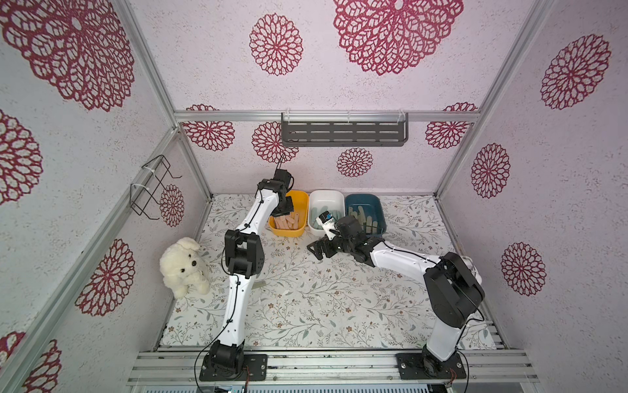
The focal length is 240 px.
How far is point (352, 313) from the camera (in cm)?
86.5
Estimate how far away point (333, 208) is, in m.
1.185
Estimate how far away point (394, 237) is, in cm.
107.6
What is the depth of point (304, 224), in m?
1.034
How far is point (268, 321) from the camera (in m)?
0.850
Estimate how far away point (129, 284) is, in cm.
74.8
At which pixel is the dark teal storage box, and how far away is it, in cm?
(372, 204), 116.3 cm
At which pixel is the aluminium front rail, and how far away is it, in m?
(194, 365), 0.700 m
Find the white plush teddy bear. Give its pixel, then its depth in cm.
(183, 266), 78.5 cm
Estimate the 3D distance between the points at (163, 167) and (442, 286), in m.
0.923
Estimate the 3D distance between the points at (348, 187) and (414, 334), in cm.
72.5
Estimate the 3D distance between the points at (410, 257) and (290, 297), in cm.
50.2
